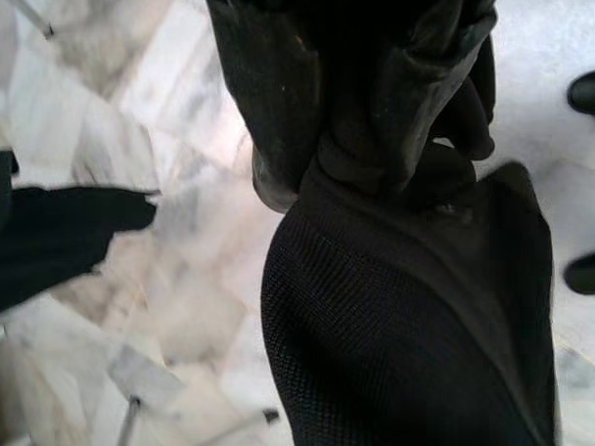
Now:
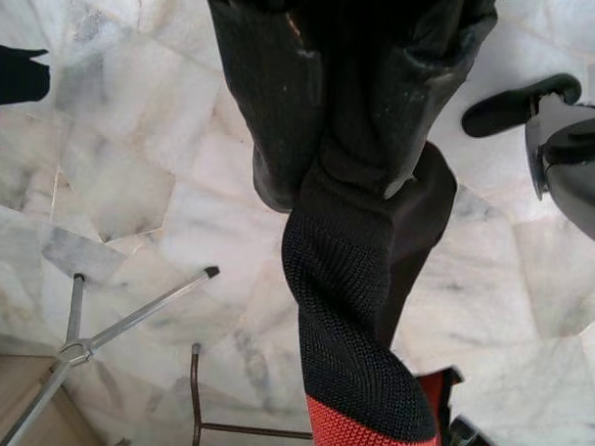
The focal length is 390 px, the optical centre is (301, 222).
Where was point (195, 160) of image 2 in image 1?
hidden
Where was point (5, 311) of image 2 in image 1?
[58, 427]
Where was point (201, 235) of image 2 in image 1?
[264, 372]
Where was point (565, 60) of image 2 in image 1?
out of view
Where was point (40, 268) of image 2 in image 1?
[102, 386]
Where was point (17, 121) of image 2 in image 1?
[115, 242]
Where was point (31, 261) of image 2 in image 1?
[95, 377]
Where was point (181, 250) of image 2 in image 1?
[241, 386]
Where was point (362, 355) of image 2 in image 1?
on the gripper
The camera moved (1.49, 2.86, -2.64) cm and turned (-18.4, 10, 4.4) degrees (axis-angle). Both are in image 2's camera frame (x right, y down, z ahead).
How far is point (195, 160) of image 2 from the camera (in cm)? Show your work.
Same point in image 1: hidden, so can't triangulate
Depth by eye ≈ 87.7 cm
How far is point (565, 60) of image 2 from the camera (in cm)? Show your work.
Same point in image 1: out of view, so can't triangulate
Depth by eye ≈ 63.7 cm
